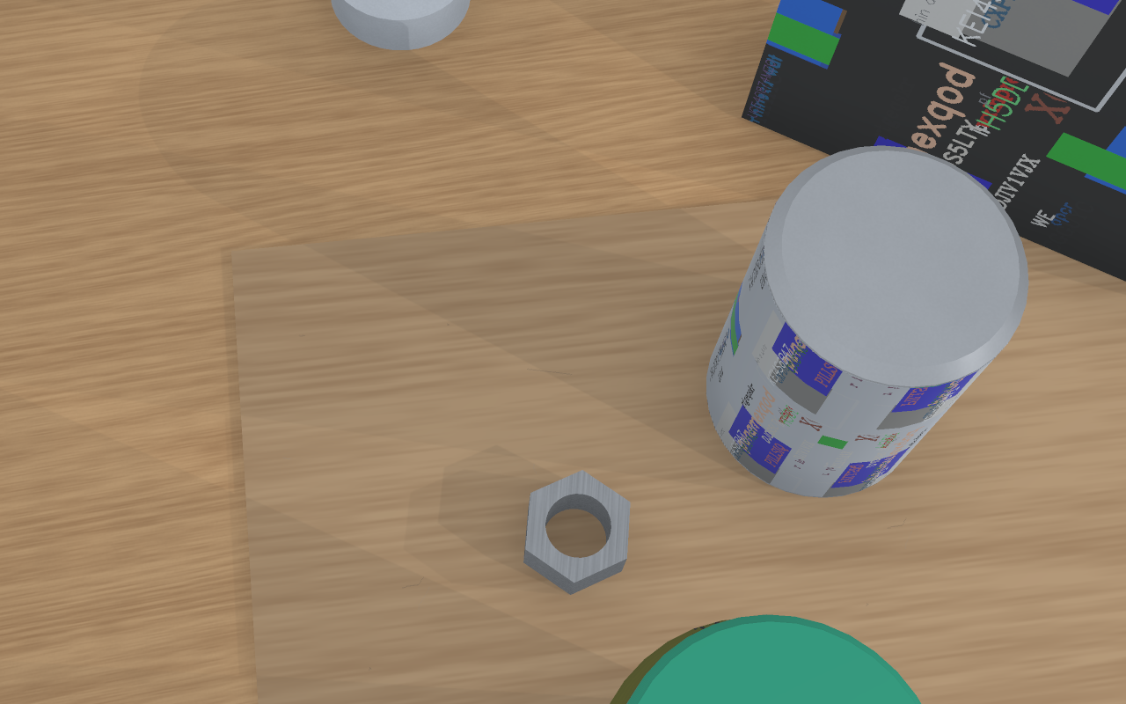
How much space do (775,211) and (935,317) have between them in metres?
0.052

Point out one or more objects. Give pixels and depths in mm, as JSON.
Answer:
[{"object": "can", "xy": [863, 318], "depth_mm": 383}]

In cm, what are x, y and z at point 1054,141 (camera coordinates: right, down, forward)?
(16.1, -6.9, 46.8)

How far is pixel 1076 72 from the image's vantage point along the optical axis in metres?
0.437

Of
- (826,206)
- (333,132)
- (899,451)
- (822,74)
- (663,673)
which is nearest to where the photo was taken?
(663,673)

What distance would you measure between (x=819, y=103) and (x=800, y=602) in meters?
0.175

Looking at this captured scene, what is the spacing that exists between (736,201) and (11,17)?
0.278 m

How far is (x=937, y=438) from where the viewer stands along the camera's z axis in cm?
49.0

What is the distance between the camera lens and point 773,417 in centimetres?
43.2

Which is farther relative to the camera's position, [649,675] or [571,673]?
[571,673]

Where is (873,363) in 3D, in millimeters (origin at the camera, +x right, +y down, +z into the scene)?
(82, 3, 379)

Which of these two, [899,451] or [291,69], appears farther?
[291,69]

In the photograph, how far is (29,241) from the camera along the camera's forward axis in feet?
1.635

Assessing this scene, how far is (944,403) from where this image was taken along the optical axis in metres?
0.404

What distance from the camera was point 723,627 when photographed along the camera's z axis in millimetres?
313

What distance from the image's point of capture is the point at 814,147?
529 millimetres

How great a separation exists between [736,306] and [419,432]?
0.118m

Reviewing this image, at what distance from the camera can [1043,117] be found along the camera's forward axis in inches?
18.13
